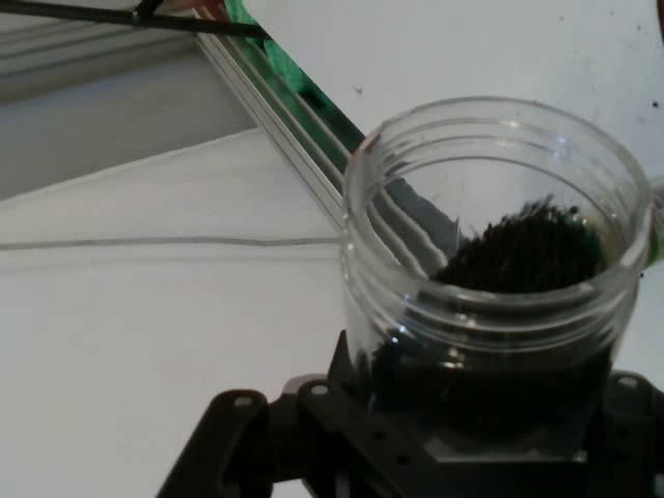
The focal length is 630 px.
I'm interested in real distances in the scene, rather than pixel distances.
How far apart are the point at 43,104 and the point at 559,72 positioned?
2.823 ft

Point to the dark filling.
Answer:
(529, 249)

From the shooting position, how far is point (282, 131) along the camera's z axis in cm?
84.2

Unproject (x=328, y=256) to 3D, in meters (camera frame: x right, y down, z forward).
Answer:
(-0.005, 0.010, 0.764)

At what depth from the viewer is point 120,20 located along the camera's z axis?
0.754m

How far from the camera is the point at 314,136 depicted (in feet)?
2.649

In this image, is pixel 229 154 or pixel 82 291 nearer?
pixel 82 291

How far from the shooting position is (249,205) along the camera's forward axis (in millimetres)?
826

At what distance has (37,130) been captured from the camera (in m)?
0.934

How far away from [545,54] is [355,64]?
0.236 meters

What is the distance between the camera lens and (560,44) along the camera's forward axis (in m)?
0.343

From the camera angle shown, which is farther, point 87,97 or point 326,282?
point 87,97

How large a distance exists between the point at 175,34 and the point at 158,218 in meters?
0.421

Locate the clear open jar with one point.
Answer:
(496, 259)

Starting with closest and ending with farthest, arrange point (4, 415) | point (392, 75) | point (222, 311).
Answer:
1. point (392, 75)
2. point (4, 415)
3. point (222, 311)

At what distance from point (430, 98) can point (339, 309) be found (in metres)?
0.303

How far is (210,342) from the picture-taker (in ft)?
2.226

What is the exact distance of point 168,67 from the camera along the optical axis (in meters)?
1.056

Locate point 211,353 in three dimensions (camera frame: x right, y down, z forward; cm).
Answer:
(-12.9, 11.1, 66.9)
